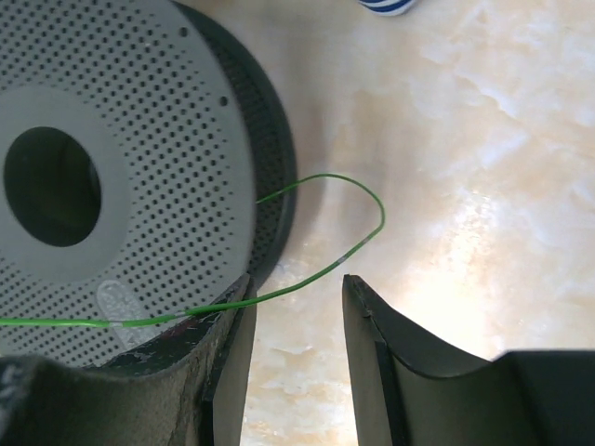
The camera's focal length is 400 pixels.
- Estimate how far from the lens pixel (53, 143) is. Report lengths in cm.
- Estimated at 19.7 centimeters.
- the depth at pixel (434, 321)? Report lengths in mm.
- The camera is 216 millimeters from pixel (434, 321).
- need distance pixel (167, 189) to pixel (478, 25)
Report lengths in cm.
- That's roughly 15.9 centimeters.
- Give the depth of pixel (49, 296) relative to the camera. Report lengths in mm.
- Pixel (49, 296) sits about 198 millimeters away.
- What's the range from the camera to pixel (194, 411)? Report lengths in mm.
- 66 millimeters from the camera.
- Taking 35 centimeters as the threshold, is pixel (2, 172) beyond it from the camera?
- no
